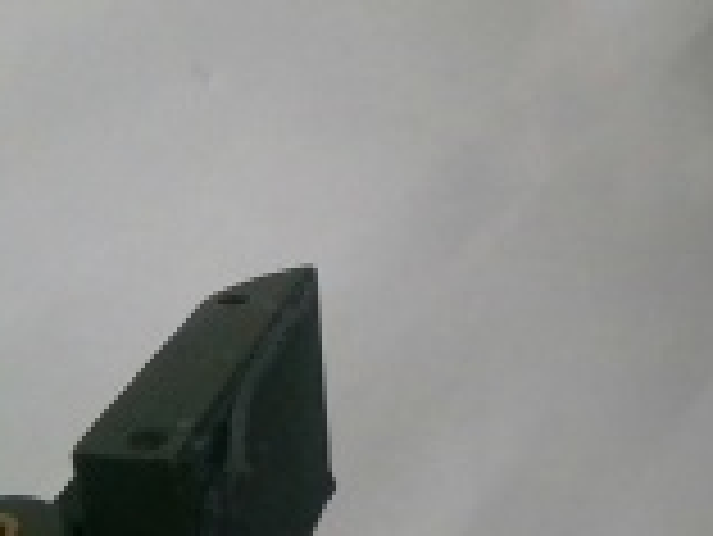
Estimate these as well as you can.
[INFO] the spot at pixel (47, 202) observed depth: 214mm
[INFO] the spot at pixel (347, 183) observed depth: 228mm
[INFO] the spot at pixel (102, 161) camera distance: 222mm
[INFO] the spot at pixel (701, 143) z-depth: 254mm
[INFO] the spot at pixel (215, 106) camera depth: 235mm
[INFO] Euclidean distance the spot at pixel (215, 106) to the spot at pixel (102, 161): 29mm
